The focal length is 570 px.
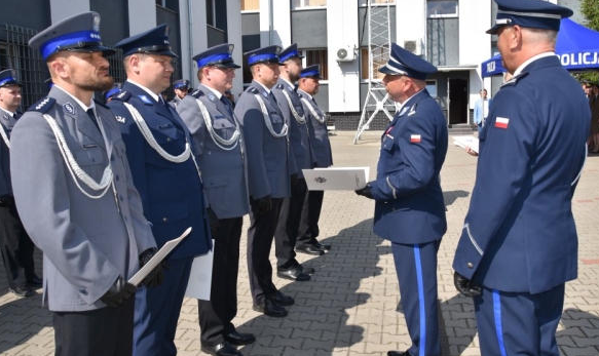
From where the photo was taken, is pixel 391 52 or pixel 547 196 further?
pixel 391 52

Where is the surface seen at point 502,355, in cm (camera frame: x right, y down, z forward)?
(94, 82, 261)

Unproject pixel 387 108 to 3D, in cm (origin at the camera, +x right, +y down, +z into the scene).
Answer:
(390, -308, 2515)

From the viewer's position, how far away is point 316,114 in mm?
7263

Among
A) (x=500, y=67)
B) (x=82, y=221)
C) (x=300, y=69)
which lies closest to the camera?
(x=82, y=221)

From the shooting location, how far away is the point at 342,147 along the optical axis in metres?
20.4

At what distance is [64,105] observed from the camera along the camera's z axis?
2477mm

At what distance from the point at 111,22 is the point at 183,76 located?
386cm

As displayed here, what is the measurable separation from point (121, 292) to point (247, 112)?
109 inches

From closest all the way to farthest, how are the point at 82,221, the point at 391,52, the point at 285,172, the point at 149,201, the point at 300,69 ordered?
the point at 82,221
the point at 149,201
the point at 391,52
the point at 285,172
the point at 300,69

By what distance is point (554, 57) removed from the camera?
8.48 ft

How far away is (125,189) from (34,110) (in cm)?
56

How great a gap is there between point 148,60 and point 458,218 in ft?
21.7

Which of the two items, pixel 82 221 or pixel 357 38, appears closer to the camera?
pixel 82 221

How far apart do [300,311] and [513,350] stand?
269 cm

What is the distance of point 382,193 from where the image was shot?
3.67 meters

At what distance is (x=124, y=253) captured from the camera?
258 cm

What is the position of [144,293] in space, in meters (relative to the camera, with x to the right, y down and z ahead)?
(-0.88, 0.66, 3.23)

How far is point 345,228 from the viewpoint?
843 cm

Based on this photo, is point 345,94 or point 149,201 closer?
point 149,201

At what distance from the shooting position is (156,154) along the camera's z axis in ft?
10.8

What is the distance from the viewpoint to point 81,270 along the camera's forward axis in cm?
229

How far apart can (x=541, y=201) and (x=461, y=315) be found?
2.56m
